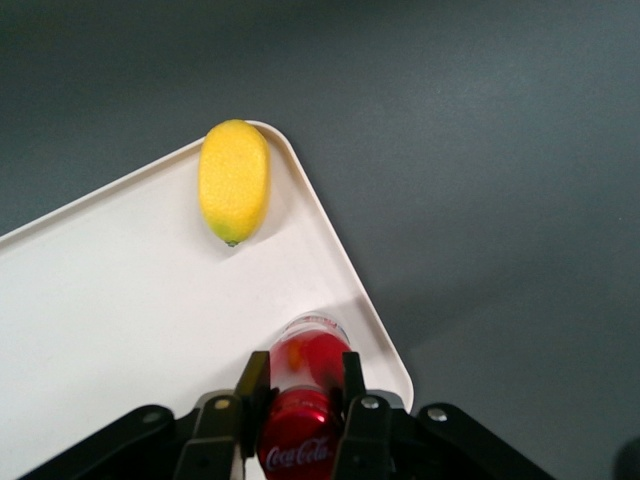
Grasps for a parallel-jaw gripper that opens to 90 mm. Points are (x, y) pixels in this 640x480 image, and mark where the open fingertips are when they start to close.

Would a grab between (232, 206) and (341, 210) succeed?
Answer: No

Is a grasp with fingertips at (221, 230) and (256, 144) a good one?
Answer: No

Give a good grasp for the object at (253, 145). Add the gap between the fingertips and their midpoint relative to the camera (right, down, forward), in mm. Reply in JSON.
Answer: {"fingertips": [[191, 185], [286, 188]], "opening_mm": 68, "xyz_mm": [-62, -39, 279]}

